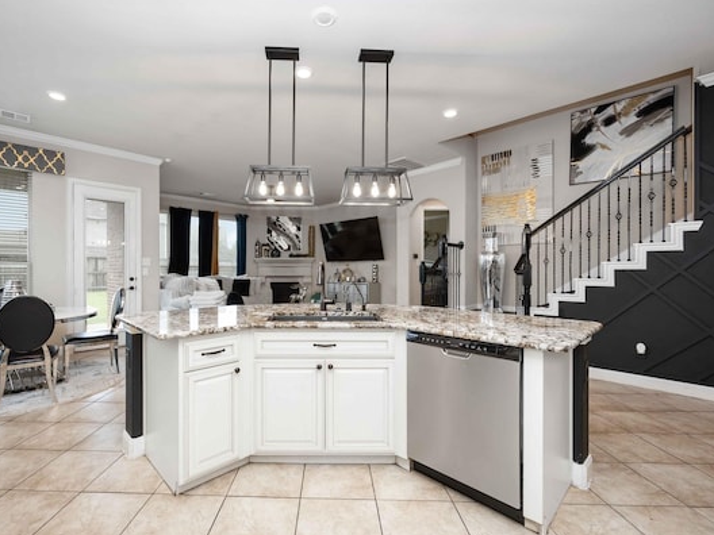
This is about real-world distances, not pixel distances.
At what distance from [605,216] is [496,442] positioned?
3.94m

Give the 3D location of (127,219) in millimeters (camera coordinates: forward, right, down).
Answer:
(4993, -3294, -688)

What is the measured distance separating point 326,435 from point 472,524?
2.84 feet

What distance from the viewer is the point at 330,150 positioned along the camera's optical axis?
5061 mm

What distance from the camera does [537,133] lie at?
5176mm

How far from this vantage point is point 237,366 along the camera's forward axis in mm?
2102

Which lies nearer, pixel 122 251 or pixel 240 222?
pixel 122 251

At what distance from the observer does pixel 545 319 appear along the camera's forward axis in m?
2.39

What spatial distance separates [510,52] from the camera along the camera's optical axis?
9.27 feet

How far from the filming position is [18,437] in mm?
2414

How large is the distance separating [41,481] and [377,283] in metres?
6.68

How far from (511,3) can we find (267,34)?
155cm

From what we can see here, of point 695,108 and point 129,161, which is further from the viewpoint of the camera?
point 129,161

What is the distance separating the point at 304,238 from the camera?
949 centimetres

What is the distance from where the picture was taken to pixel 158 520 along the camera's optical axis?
167cm

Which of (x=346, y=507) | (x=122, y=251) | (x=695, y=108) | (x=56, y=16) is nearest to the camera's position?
(x=346, y=507)

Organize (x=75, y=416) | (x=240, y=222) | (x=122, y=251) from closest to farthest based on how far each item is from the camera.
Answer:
(x=75, y=416) < (x=122, y=251) < (x=240, y=222)

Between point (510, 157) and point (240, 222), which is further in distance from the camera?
point (240, 222)

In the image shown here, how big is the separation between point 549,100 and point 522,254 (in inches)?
78.9

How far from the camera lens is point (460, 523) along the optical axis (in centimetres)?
176

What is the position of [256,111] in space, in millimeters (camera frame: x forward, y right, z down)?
(3704, -1052, -1610)

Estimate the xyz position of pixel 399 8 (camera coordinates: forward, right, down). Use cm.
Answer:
(228, 25, -159)

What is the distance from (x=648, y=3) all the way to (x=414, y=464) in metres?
3.12
